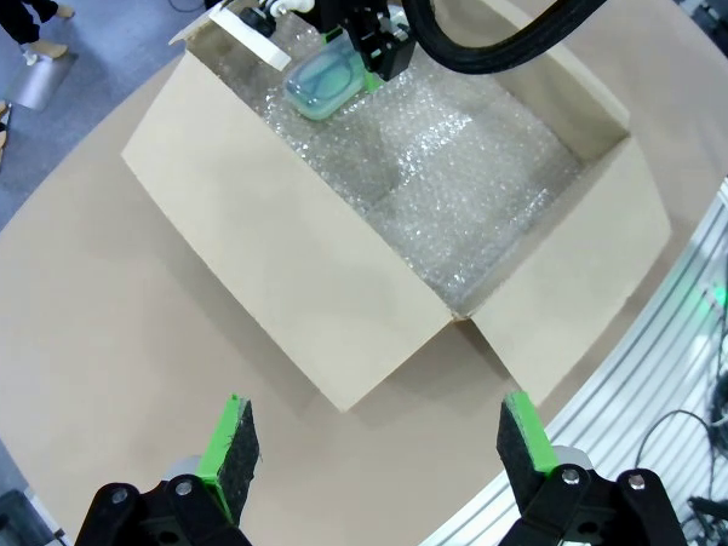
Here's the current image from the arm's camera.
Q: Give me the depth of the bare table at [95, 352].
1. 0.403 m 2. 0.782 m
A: 1
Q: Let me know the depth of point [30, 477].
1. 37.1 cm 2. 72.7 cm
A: 1
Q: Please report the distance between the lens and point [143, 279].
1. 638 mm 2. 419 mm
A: 2
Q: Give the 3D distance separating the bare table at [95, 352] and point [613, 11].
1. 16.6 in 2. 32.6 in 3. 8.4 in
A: 2
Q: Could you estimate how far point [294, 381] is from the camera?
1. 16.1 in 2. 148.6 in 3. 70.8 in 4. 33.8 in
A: 1
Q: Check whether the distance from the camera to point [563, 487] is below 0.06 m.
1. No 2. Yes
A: 1
